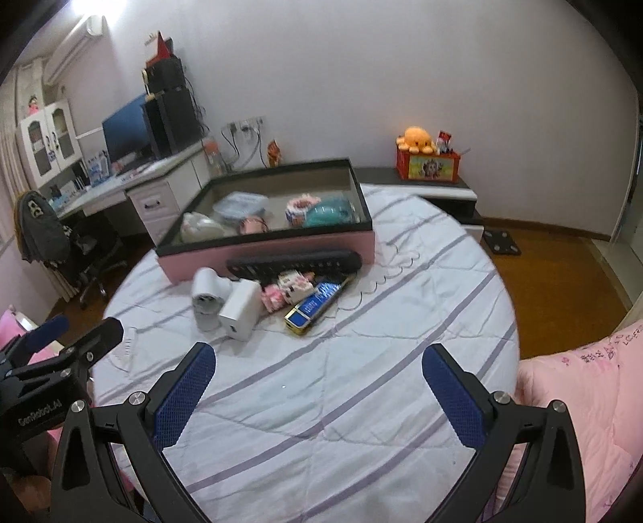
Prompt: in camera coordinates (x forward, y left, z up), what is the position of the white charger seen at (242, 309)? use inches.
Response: [8.7, 2.7, -1.2]

